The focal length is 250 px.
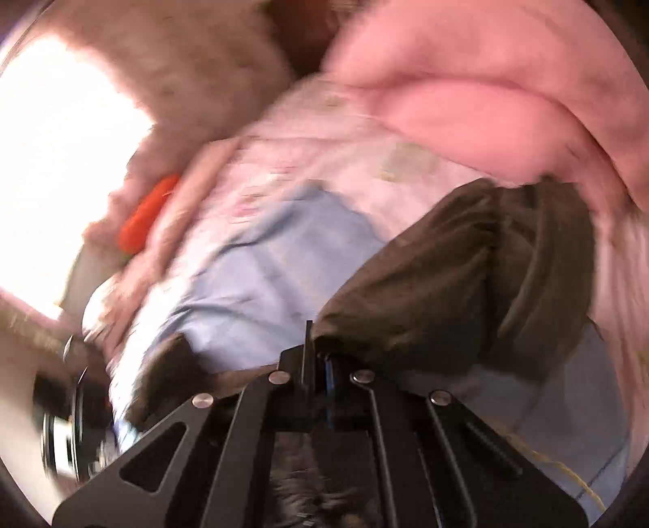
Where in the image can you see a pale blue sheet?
(251,276)

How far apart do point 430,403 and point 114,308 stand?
144.8 centimetres

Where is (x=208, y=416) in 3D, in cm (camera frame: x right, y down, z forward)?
(-3.5, 4.6, 6.1)

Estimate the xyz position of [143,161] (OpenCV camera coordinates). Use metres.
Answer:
(-0.981, -0.578, 1.027)

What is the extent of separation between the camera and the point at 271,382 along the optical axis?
0.078 metres

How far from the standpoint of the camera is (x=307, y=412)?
70 mm

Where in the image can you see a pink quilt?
(466, 101)

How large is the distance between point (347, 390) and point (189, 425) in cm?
5.3

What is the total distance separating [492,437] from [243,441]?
69 millimetres

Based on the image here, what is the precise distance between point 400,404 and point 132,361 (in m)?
1.299

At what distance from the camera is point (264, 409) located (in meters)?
0.066

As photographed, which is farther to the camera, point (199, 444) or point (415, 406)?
point (415, 406)

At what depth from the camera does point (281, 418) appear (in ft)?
0.223

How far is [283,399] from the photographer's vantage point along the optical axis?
75mm

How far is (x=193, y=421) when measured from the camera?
57mm

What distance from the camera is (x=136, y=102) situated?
2.577ft

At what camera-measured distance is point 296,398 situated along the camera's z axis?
0.249ft
